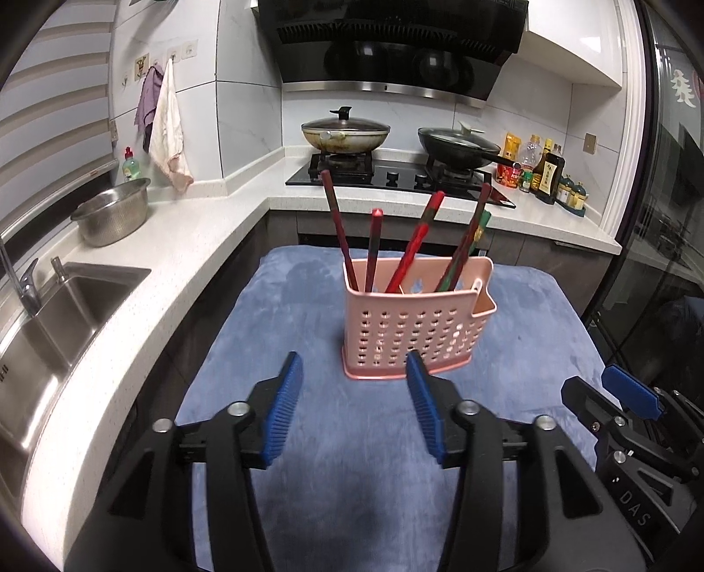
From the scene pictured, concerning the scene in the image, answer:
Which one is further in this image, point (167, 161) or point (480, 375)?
point (167, 161)

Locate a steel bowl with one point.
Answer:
[112, 216]

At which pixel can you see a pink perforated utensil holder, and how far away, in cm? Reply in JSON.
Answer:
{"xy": [412, 321], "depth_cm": 28.1}

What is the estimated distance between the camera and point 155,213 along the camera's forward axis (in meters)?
0.64

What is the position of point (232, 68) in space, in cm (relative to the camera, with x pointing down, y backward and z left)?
(-65.1, -55.4, 36.1)

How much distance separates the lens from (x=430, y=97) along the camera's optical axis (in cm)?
96.5

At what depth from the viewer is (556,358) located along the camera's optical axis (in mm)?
359

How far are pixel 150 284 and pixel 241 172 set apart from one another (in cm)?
54.0

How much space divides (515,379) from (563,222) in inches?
30.34

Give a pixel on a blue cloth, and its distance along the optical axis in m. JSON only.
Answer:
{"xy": [335, 440], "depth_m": 0.275}

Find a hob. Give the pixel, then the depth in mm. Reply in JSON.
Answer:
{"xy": [396, 176], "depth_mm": 800}

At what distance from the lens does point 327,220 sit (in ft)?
2.48

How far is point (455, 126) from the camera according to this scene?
3.381ft

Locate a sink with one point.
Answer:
[57, 308]

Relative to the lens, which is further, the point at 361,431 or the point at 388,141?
the point at 388,141

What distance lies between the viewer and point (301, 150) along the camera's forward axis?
1.16 m

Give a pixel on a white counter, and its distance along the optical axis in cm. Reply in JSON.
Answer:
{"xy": [170, 265], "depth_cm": 42.8}

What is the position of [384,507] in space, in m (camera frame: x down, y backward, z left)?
(0.231, -0.211, -0.033)

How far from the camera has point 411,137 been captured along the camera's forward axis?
1093 millimetres

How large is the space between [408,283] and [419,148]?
3.437 ft

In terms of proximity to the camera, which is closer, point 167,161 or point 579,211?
point 167,161

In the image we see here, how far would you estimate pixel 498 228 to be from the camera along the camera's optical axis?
712 mm

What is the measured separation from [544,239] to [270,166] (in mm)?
1068
